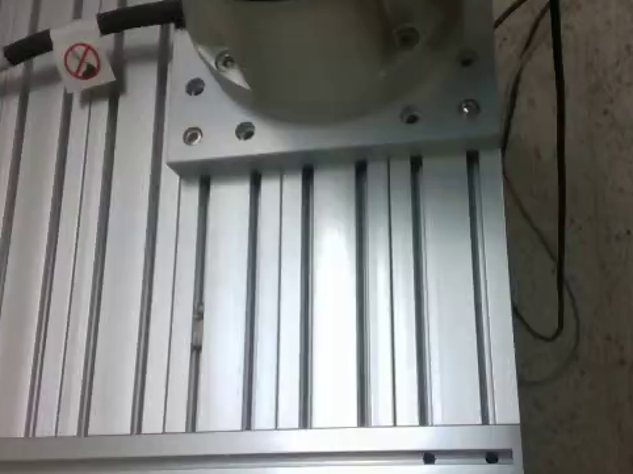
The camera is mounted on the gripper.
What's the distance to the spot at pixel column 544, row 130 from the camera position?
Around 50.3 in
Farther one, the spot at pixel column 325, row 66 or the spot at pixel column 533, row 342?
The spot at pixel column 533, row 342
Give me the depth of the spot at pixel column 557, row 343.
Around 46.2 in
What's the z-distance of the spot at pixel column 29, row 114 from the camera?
Around 19.8 in
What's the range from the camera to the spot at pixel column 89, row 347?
Around 17.6 in
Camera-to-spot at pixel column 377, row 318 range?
Around 16.2 in
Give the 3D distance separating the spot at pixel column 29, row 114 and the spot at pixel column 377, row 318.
Around 10.0 in
